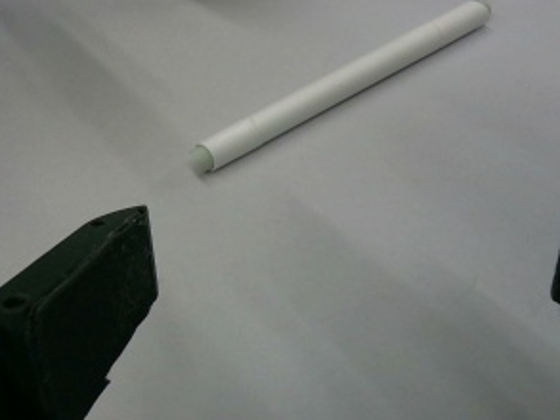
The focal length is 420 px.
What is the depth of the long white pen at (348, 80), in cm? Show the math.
True size: about 14.3 cm
Opposite edges: (194, 163), (487, 7)
Apparent size = sqrt((487 - 194)^2 + (163 - 7)^2) = 332 px
Depth = focal length * true size / apparent size = 420 * 14.3 / 332 = 18.1 cm
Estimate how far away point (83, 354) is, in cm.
6.6
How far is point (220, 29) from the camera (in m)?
0.217
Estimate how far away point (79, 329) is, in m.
0.065
